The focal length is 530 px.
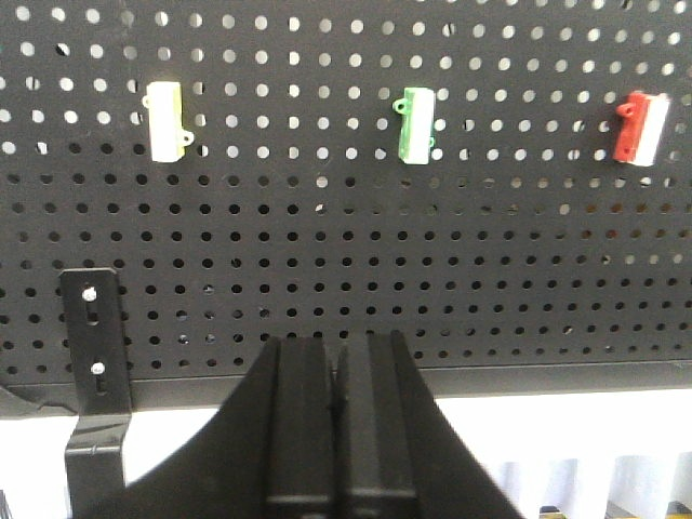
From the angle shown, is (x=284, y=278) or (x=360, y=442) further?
(x=284, y=278)

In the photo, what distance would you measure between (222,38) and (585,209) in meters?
0.224

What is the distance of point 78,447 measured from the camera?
0.287 meters

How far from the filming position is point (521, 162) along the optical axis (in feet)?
0.991

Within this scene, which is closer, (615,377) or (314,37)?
(314,37)

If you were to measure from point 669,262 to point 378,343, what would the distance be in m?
0.301

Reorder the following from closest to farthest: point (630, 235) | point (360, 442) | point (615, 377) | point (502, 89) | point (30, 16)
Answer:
point (360, 442)
point (30, 16)
point (502, 89)
point (630, 235)
point (615, 377)

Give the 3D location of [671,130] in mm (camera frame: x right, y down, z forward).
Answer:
(192, -60, 306)

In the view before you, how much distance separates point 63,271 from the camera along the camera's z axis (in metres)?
0.286

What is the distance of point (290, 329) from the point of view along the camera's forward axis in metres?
0.318

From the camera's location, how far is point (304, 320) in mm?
318

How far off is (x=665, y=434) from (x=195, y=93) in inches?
13.64

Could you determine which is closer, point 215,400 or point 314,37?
point 314,37

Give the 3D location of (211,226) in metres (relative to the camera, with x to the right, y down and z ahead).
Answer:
(-0.067, -0.005, 0.291)

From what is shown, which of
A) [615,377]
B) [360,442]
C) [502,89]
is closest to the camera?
[360,442]

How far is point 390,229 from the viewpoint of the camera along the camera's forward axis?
0.306 m

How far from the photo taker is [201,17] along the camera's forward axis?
0.258 metres

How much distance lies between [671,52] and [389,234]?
182 millimetres

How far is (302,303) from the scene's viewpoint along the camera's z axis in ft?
1.029

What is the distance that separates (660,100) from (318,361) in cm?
26.9

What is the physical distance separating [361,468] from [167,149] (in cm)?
21.8

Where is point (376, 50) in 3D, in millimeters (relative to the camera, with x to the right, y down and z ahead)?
(22, -95, 275)

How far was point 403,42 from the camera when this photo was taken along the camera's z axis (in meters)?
0.276
